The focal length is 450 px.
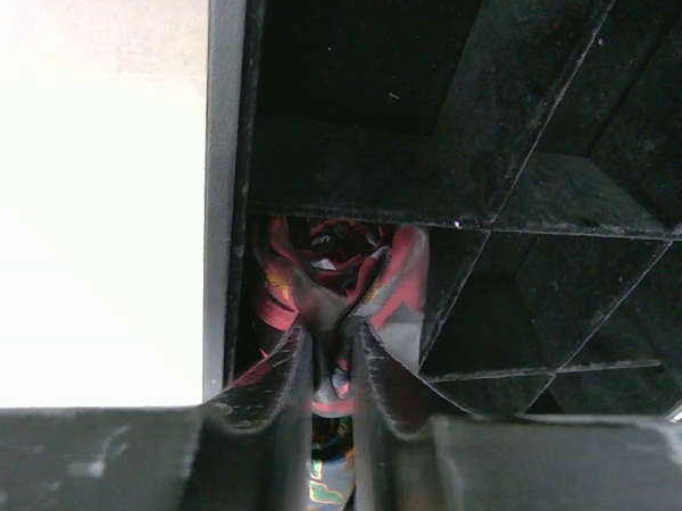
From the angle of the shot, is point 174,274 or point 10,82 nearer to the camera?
point 10,82

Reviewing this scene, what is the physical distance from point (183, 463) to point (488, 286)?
0.223m

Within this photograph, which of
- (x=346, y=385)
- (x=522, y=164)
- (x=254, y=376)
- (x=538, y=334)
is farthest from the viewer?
(x=538, y=334)

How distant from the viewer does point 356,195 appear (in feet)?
0.411

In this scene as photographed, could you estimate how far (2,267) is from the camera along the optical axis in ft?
0.574

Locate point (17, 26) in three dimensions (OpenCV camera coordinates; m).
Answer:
(-0.091, -0.064, 0.127)

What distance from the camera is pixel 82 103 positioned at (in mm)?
143

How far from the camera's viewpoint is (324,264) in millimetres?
141

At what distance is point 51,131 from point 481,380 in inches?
9.22

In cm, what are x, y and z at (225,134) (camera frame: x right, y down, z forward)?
(-2.1, -2.2, 8.0)

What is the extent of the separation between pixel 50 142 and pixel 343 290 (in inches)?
4.31

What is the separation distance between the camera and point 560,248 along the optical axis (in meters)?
0.204

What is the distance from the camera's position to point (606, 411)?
0.867 ft

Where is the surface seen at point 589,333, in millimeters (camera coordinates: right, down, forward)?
(107, 34, 188)

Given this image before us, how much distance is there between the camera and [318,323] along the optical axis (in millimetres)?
138

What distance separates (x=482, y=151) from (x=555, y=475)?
11.7 centimetres

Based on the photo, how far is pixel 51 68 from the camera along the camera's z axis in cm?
13.5

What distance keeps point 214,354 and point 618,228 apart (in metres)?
0.136

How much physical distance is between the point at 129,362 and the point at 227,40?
0.660 ft

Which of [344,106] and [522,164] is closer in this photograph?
[522,164]

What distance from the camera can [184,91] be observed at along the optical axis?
14.7 cm

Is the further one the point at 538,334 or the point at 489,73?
the point at 538,334

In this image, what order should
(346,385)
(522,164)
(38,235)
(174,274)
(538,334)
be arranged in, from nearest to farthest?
(522,164) → (346,385) → (38,235) → (174,274) → (538,334)
